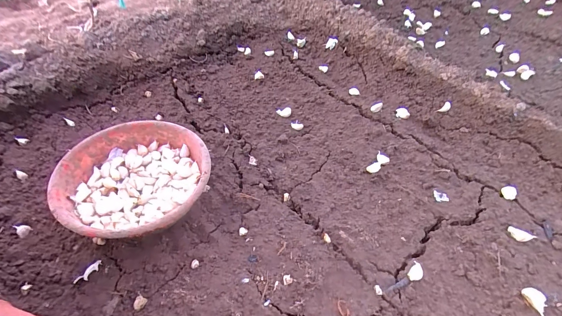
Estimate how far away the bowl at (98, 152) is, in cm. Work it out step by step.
Edges: (49, 180), (208, 179)
Physical size ≈ 33.0 cm
Size in the image = √((208 − 49)² + (180 − 179)²) = 159 px
Focal length ≈ 290 px
Distance from the camera = focal length × physical size / size in the image = 290 × 33.0 / 159 = 60.2 cm
